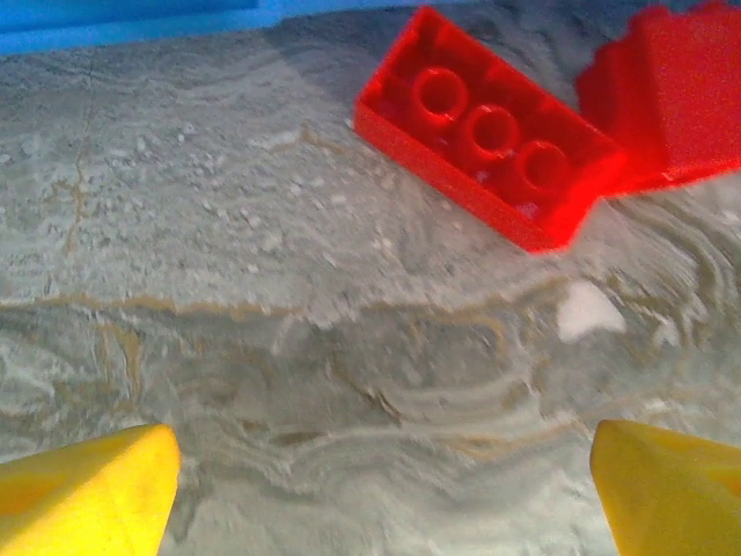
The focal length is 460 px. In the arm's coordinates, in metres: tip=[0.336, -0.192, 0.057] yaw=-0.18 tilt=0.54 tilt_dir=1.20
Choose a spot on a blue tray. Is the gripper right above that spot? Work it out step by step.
Blue tray: at (35, 26)
Going straight down, the gripper lands at: (367, 410)
Gap right in the image ≈ -0.076 m
Gap up in the image ≈ 0.091 m
Image right, in the arm's axes = (cos(yaw), sin(yaw)) = (cos(-0.18), sin(-0.18)) = (0.984, -0.179)
Image up, in the arm's axes = (-sin(yaw), cos(yaw)) = (0.179, 0.984)
Move = gap right × image right + gap up × image up = -0.076 × (0.984, -0.179) + 0.091 × (0.179, 0.984) = (-0.058, 0.103) m
Goal = tip + move = (0.336, -0.192) + (-0.058, 0.103) = (0.278, -0.089) m
Length of the move = √((-0.058)² + 0.103²) = 0.118 m
Lined up (within 0.02 m)? 0.118 ≥ 0.02, so no
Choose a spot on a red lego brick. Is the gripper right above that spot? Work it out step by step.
Red lego brick: at (444, 107)
Going straight down, the gripper lands at: (367, 410)
Gap right in the image ≈ 0.018 m
Gap up in the image ≈ 0.081 m
Image right, in the arm's axes = (cos(yaw), sin(yaw)) = (cos(-0.18), sin(-0.18)) = (0.984, -0.179)
Image up, in the arm's axes = (-sin(yaw), cos(yaw)) = (0.179, 0.984)
Move = gap right × image right + gap up × image up = 0.018 × (0.984, -0.179) + 0.081 × (0.179, 0.984) = (0.032, 0.076) m
Goal = tip + move = (0.336, -0.192) + (0.032, 0.076) = (0.368, -0.116) m
Length of the move = √(0.032² + 0.076²) = 0.082 m
Lined up (within 0.02 m)? 0.082 ≥ 0.02, so no
